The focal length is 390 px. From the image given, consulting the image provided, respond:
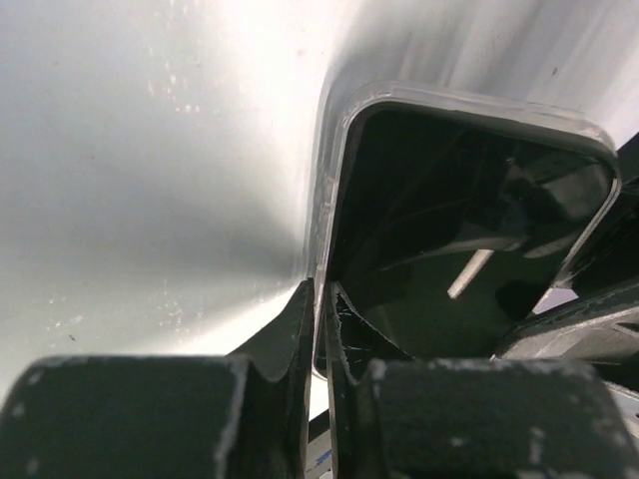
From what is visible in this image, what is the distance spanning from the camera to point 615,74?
0.821ft

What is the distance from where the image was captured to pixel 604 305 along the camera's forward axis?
0.122m

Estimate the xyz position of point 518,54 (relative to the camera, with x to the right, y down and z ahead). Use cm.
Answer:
(8.1, -7.8, 15.9)

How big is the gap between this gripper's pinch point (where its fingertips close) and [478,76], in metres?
0.103

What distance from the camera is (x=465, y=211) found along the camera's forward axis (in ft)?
0.409

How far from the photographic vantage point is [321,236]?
13.9 centimetres

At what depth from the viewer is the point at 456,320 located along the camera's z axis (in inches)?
5.85

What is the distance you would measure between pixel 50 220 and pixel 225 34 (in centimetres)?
5.2

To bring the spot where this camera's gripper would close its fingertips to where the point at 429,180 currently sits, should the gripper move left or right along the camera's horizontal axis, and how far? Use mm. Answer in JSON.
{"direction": "right", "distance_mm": 35}

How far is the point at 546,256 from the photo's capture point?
124 mm

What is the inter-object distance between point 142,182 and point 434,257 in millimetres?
96

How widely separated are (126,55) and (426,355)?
14.6 centimetres

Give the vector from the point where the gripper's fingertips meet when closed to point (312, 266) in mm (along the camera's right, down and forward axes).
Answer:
(-2, -8, 2)

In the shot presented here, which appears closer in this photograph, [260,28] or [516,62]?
[260,28]

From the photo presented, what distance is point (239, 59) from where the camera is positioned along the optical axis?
0.085m

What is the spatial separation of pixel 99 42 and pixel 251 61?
31 millimetres

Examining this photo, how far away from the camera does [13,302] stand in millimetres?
84

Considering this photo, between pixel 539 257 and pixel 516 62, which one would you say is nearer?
pixel 539 257

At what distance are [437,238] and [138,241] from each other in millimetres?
93

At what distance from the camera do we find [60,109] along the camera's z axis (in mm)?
69

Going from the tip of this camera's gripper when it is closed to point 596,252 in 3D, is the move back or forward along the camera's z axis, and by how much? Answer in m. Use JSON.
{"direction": "forward", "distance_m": 0.020}

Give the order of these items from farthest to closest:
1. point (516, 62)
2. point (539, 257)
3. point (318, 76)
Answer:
point (516, 62) > point (539, 257) > point (318, 76)

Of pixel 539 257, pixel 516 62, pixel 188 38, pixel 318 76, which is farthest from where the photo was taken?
pixel 516 62

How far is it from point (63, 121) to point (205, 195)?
36 millimetres

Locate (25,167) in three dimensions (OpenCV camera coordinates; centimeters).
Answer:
(-5.5, -1.4, 7.1)

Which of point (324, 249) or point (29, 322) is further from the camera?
point (324, 249)

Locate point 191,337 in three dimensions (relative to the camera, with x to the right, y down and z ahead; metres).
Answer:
(-0.045, 0.032, 0.133)
